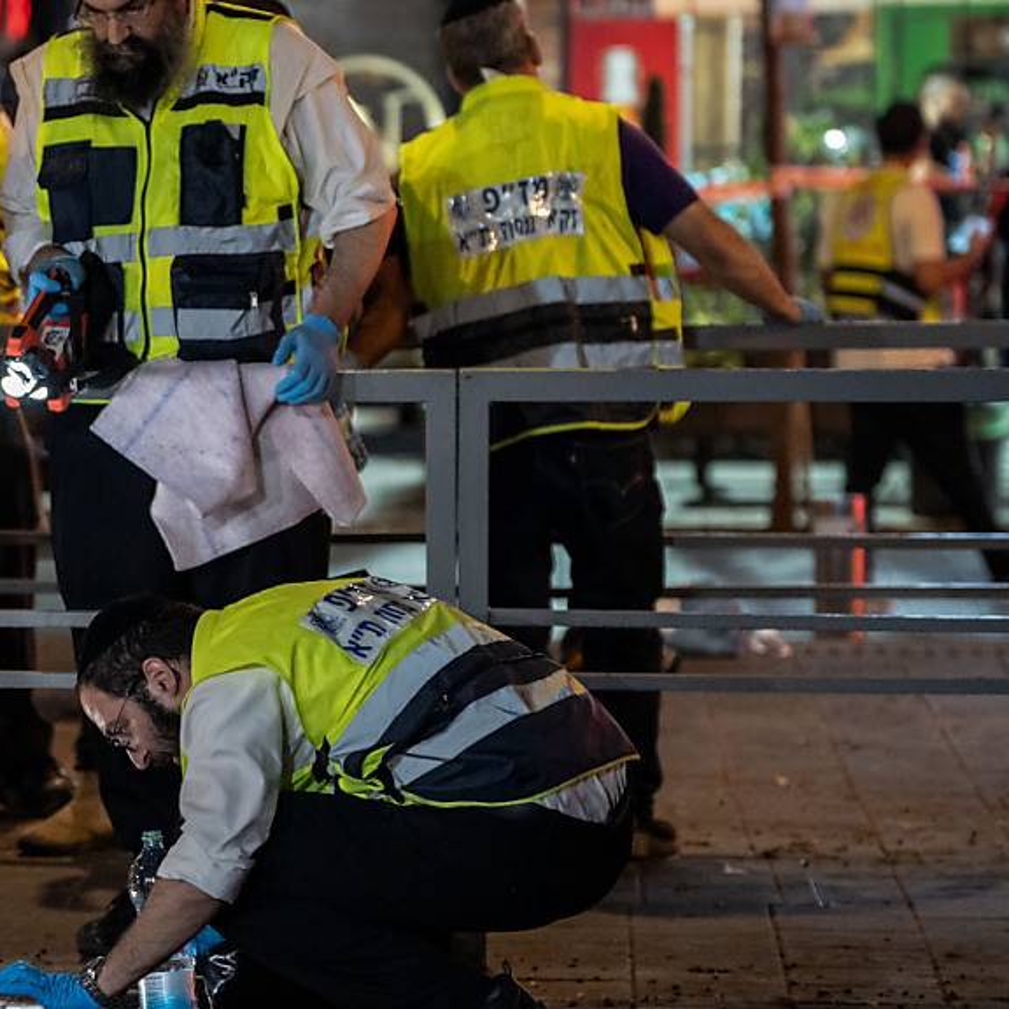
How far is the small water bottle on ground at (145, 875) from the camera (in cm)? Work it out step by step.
Endpoints: (160, 830), (131, 903)
Actual size ≈ 14.2 cm
Size in the image = √((160 - 131)² + (903 - 830)²) = 79 px
Focal length ≈ 5000 px
Depth = focal length · actual size / size in the image = 5000 · 14.2 / 79 = 898.7 cm
